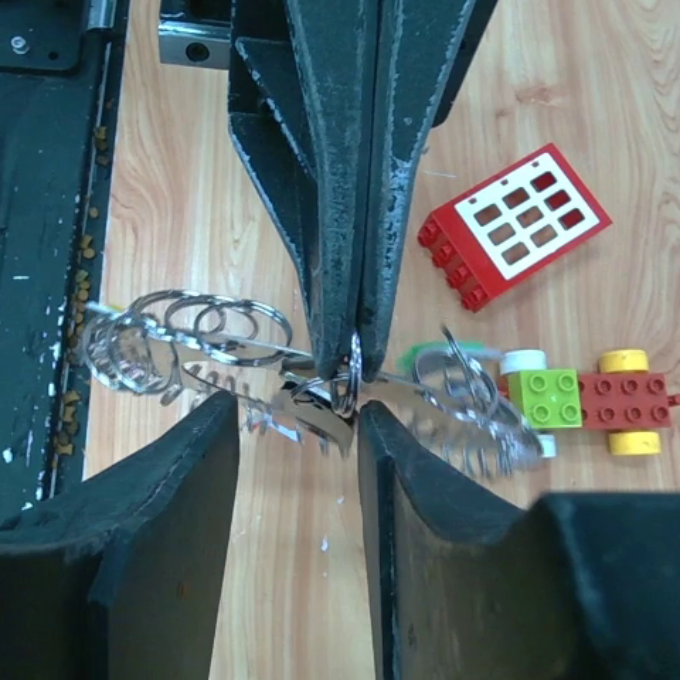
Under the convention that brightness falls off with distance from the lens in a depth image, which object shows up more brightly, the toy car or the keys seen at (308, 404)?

The keys

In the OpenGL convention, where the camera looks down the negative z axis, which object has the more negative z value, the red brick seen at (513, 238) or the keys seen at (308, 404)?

The red brick

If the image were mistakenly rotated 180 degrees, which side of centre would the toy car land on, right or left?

Left

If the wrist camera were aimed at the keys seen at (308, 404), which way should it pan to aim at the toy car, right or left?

Right

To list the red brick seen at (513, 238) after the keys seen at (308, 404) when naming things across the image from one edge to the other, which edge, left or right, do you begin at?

Left

